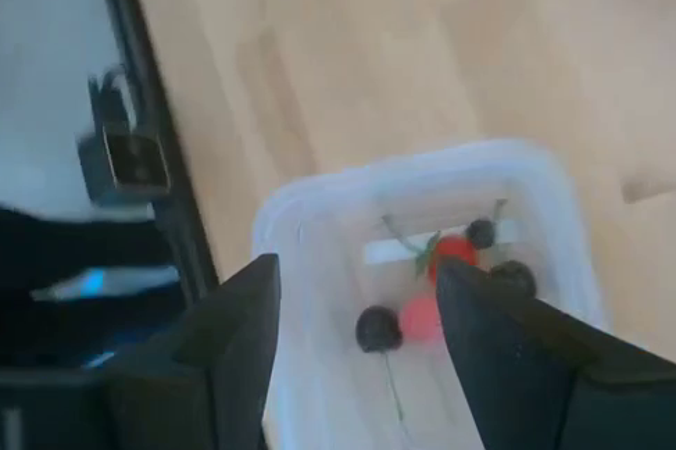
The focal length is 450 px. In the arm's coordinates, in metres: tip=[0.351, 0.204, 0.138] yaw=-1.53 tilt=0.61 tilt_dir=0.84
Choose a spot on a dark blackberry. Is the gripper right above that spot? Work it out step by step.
Dark blackberry: pixel (378, 335)
Where the gripper would land: (466, 252)
Offset right in the image ≈ -0.043 m
Offset up in the image ≈ -0.044 m
Image right, in the arm's axes = (cos(yaw), sin(yaw)) = (cos(-1.53), sin(-1.53)) = (0.041, -0.999)
Image up, in the arm's axes = (-sin(yaw), cos(yaw)) = (0.999, 0.041)
Move = offset right × image right + offset up × image up = -0.043 × (0.041, -0.999) + (-0.044) × (0.999, 0.041) = (-0.046, 0.041) m
Target = tip + move = (0.351, 0.204) + (-0.046, 0.041) = (0.305, 0.245) m
Distance to move = √((-0.046)² + 0.041²) = 0.062 m
Lined up (within 0.02 m)? 0.062 ≥ 0.02, so no
